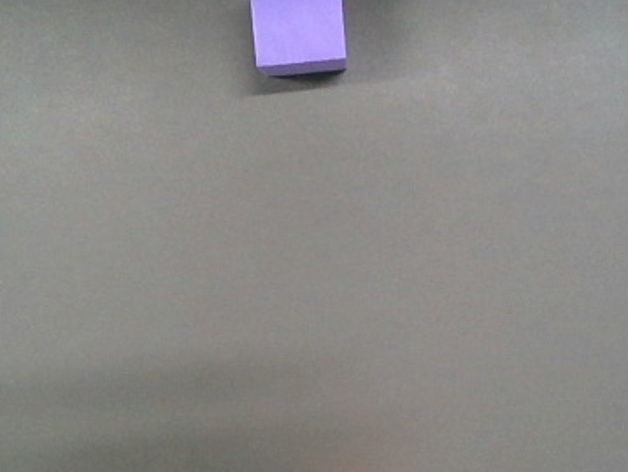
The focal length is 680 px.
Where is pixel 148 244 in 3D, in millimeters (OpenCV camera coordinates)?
(-132, 8, 544)

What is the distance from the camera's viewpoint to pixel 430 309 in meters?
0.538

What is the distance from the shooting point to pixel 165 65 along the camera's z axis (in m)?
0.528

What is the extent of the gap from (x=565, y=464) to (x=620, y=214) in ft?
0.685

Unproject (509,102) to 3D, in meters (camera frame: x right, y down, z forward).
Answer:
(0.147, -0.099, 0.517)

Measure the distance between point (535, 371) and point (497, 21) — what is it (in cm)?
27.1

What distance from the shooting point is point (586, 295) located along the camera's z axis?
0.530 m

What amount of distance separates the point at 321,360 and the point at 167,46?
0.889 feet

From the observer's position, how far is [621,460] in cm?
54.4

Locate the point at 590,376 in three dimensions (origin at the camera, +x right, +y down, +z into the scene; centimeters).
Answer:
(22.4, 11.4, 53.7)

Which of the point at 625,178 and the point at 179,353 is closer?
the point at 625,178

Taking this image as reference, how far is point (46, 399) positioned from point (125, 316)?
10.2 centimetres

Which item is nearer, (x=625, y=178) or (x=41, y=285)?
(x=625, y=178)

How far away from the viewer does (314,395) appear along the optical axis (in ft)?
1.809

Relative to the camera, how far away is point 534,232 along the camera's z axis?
527 millimetres

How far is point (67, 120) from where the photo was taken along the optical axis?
0.537 meters

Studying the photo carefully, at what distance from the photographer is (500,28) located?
1.680ft

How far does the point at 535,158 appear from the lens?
52.1 centimetres

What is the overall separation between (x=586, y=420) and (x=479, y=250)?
169 millimetres

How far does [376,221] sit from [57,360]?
0.287 metres
